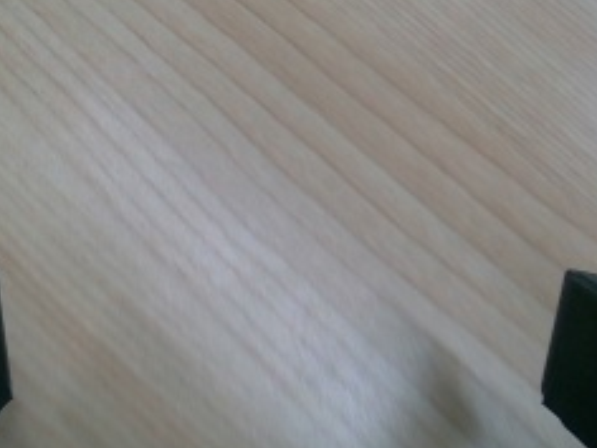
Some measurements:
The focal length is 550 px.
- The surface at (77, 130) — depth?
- 0.127 metres
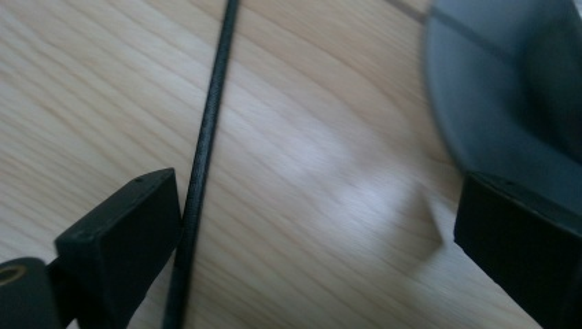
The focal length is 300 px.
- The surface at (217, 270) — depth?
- 0.095 metres
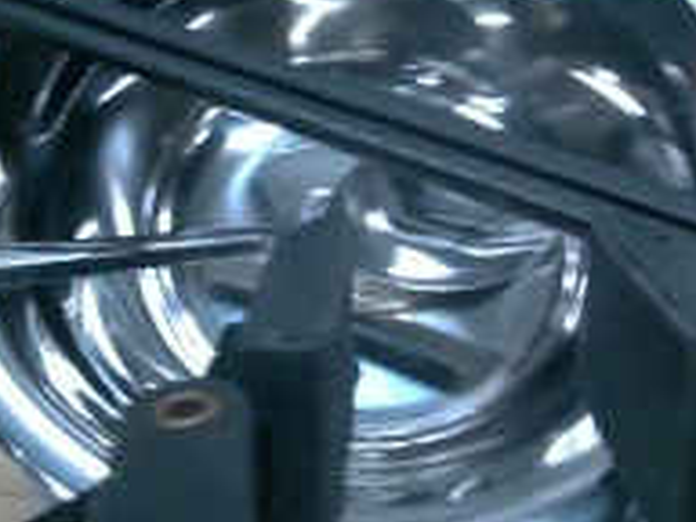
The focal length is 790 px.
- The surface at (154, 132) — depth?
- 0.154 metres
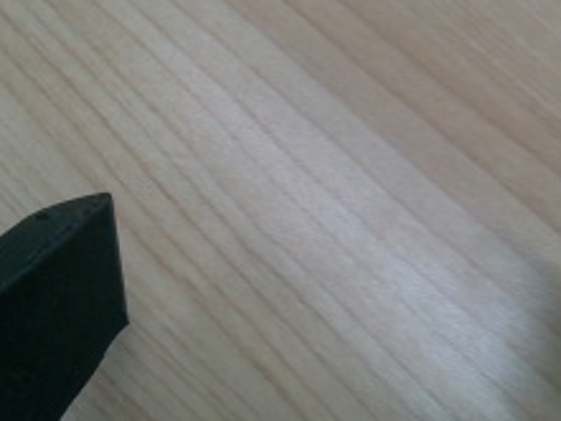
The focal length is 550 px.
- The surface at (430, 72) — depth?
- 0.130 metres
